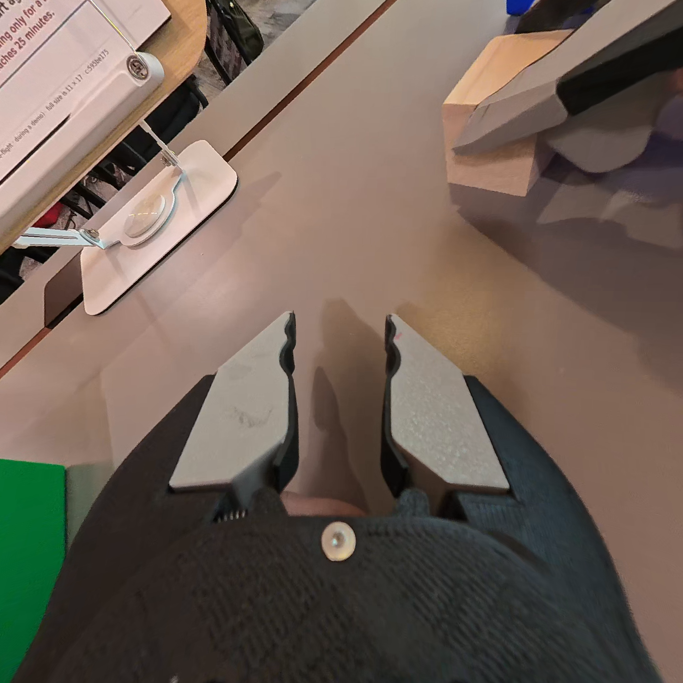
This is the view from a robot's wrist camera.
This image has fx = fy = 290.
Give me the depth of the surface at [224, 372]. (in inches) Approximately 3.7 inches.
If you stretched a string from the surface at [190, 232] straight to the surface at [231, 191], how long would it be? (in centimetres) Approximately 6.1 centimetres.
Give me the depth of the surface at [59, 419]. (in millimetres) Approximately 266 millimetres.
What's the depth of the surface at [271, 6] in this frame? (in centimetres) Approximately 286.8 centimetres.
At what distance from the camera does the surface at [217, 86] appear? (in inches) Approximately 101.7 inches.
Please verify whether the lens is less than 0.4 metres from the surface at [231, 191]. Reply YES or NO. YES.
